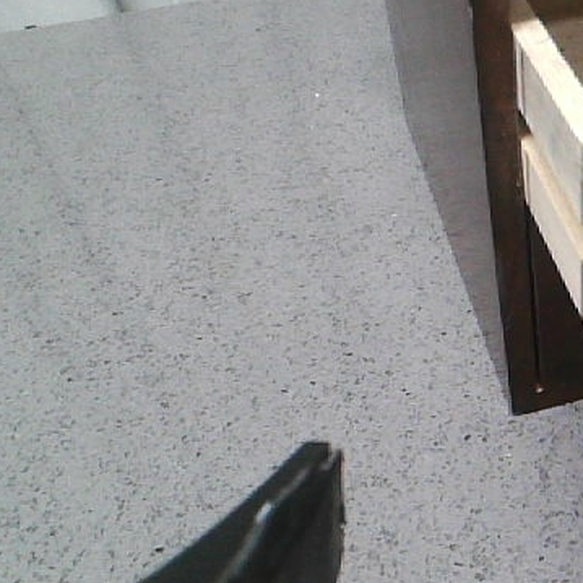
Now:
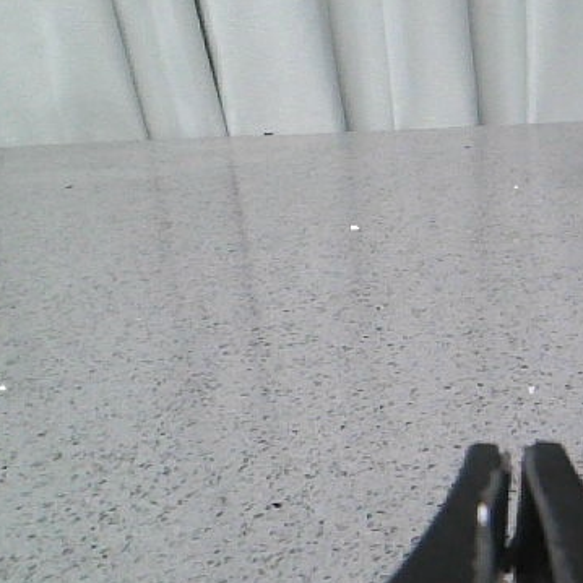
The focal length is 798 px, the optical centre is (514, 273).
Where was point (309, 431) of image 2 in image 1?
[169, 463]
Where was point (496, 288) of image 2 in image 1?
[313, 253]
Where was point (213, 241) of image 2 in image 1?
[13, 218]
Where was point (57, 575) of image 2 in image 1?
out of view
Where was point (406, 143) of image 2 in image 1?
[191, 30]
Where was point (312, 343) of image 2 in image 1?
[149, 354]
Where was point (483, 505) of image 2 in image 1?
on the gripper
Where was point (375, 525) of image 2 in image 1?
hidden
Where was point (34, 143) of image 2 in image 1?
out of view
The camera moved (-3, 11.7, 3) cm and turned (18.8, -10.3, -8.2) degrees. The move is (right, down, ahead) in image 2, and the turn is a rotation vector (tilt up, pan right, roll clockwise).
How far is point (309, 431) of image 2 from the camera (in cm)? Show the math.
Same point in image 1: (169, 463)
Lens distortion: small
Corrected for the turn = (169, 463) rotated by (-18.8, 10.3, 8.2) degrees = (252, 702)
Parallax in y = 702 - 431 = 271 px
Pixels from centre = 702 - 273 = 429 px
Depth = (focal length * move down - pixels from centre * move ahead) / parallax = (798 * 11.7 - 429 * 3) / 271 = (9336.6 - 1287) / 271 = 8049.6 / 271 = 29.7 cm
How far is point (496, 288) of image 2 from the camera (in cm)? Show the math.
Same point in image 1: (313, 253)
Lens distortion: small
Corrected for the turn = (313, 253) rotated by (-18.8, 10.3, 8.2) degrees = (442, 500)
Parallax in y = 500 - 288 = 212 px
Pixels from centre = 500 - 273 = 227 px
Depth = (focal length * move down - pixels from centre * move ahead) / parallax = (798 * 11.7 - 227 * 3) / 212 = (9336.6 - 681) / 212 = 8655.6 / 212 = 40.8 cm
